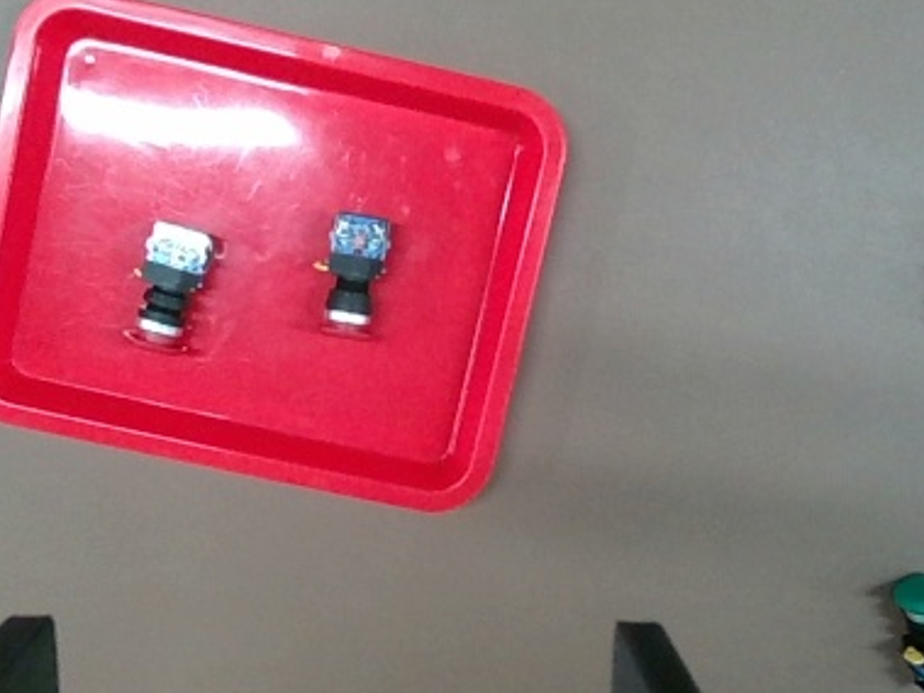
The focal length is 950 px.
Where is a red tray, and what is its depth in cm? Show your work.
Location: (147, 113)
Opposite edges: (211, 464), (302, 39)
Size in pixels = √((302 − 211)² + (464 − 39)²) = 435 px
Real size ≈ 26.3 cm
Distance from the camera = focal length × real size / size in pixels = 950 × 26.3 / 435 = 57.4 cm
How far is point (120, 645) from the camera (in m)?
0.625
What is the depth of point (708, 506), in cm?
62.8
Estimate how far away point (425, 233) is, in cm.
60.0
